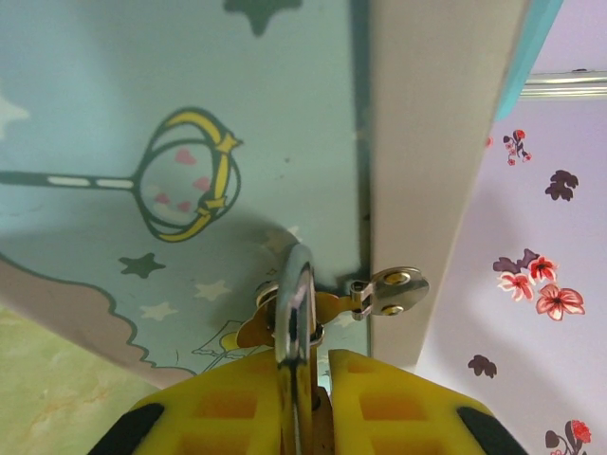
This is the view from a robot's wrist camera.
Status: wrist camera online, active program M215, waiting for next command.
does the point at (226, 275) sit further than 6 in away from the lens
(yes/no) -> No.
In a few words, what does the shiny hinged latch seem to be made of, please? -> Shiny metal
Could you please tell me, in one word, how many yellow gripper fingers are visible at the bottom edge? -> Two
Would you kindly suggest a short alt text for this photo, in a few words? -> Gripper near a latch on a cartoon-patterned panel
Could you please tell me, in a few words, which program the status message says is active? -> Program M215
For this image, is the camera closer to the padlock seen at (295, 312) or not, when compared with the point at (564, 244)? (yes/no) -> Yes.
